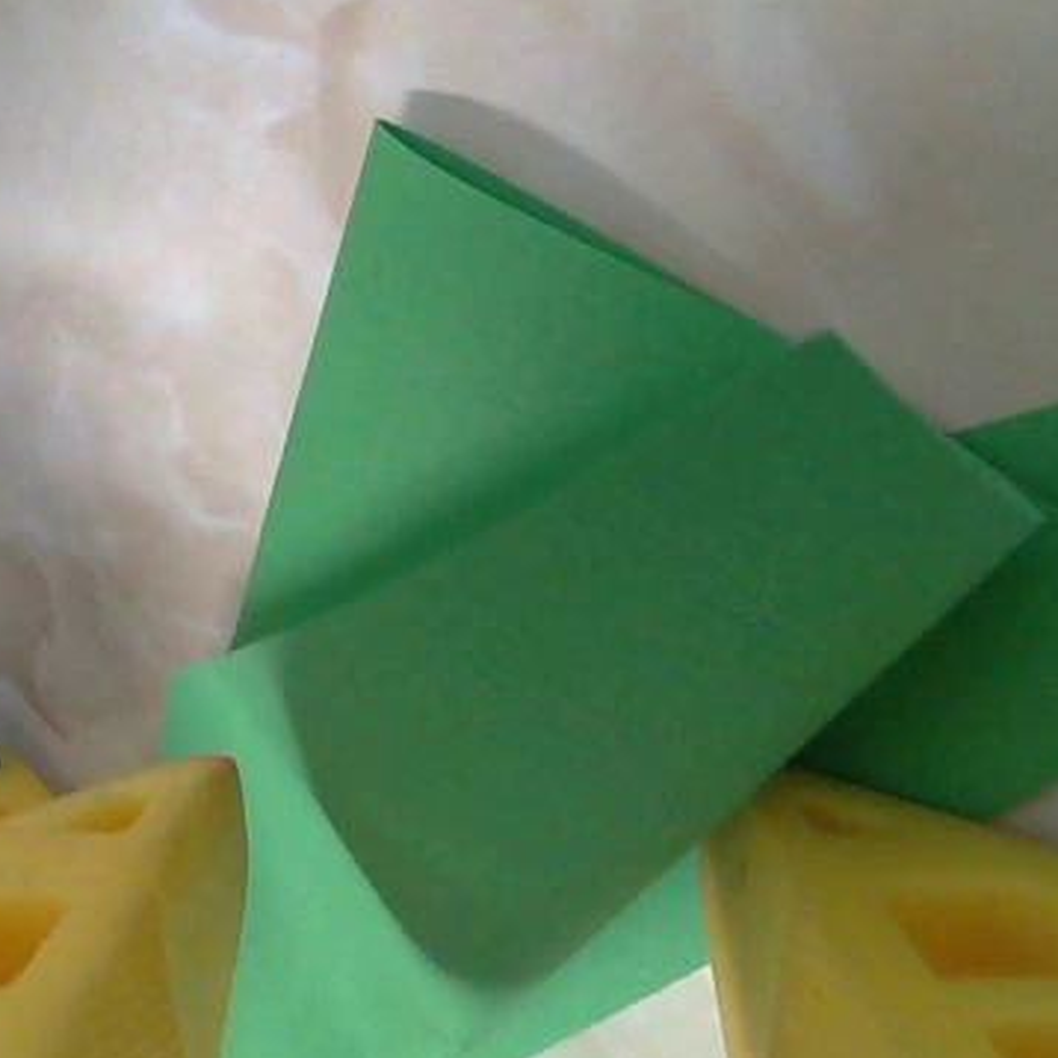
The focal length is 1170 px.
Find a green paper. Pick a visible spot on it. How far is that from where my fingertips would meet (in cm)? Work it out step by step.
Where the fingertips would meet: pixel (481, 818), depth ≈ 9.3 cm
Green paper: pixel (746, 560), depth ≈ 7.8 cm
Forward = object depth - fingertip depth = 7.8 - 9.3 = -1.5 cm
Right of the fingertips ≈ 1.8 cm
Down from the fingertips ≈ -2.3 cm
Total distance = sqrt(forward^2 + right^2 + down^2) = sqrt((-1.5)^2 + 1.8^2 + (-2.3)^2) = 3.3 cm
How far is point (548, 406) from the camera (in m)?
0.10
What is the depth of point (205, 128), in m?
0.13
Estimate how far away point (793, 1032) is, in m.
0.07
